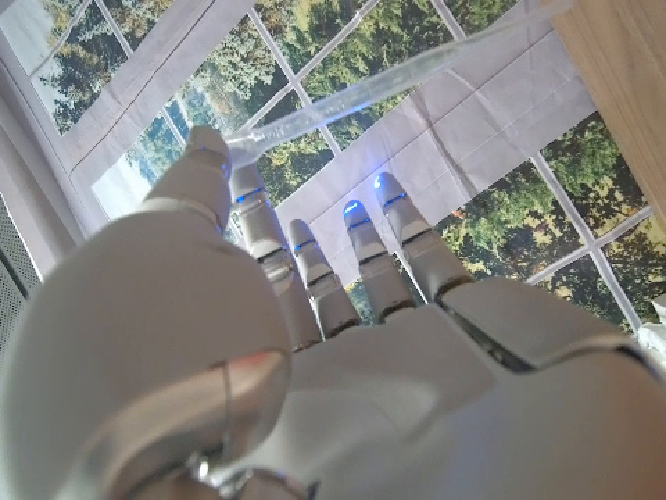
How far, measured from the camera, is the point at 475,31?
380mm

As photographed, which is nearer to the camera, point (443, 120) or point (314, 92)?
point (443, 120)

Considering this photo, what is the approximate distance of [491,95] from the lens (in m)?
0.383

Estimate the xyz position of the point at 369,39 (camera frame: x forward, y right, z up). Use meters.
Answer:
(0.411, 0.049, 0.253)

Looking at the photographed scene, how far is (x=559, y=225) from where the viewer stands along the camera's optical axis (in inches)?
14.92

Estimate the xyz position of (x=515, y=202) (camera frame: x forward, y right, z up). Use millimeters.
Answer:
(388, 232, 55)

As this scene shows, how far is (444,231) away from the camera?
414 millimetres

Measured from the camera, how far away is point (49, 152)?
58.1 centimetres

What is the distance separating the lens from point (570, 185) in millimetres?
373

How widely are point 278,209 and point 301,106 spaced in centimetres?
13.8

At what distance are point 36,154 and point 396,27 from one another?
66.2 centimetres

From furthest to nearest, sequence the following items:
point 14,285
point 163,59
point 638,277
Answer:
1. point 14,285
2. point 163,59
3. point 638,277

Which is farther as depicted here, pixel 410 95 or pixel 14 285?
pixel 14 285

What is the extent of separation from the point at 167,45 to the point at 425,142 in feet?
1.378

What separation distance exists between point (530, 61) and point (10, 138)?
861 millimetres

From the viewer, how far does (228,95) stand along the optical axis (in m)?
0.473

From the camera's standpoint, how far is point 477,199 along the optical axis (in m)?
0.399
